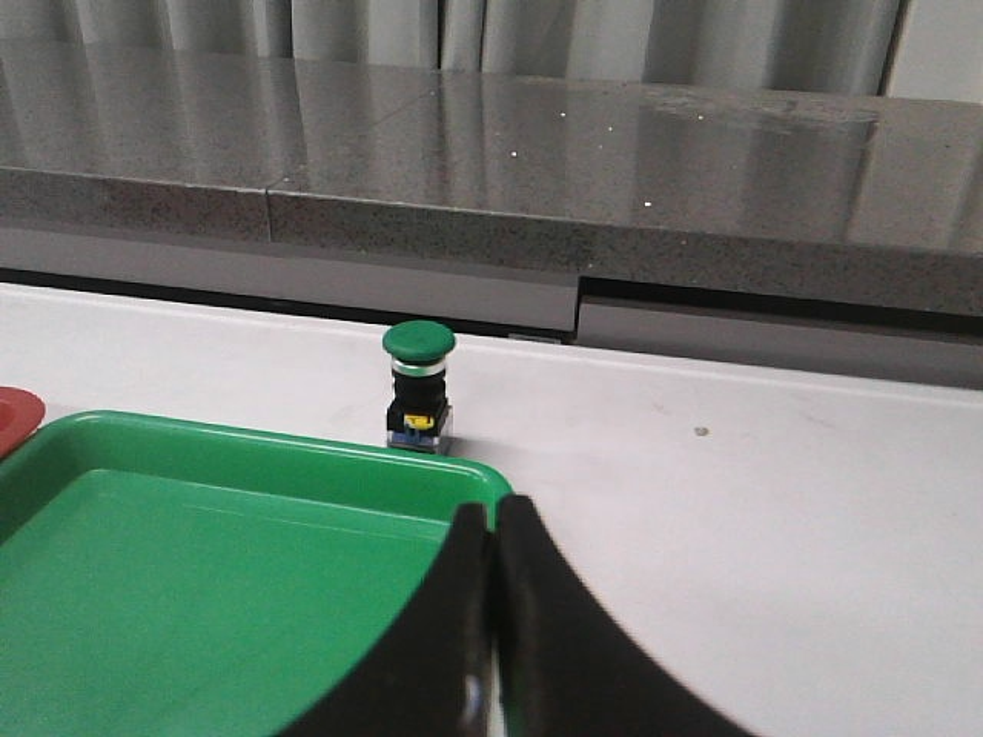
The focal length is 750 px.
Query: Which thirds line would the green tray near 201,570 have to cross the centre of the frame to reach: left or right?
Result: right
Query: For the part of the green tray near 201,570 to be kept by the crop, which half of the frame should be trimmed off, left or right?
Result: right
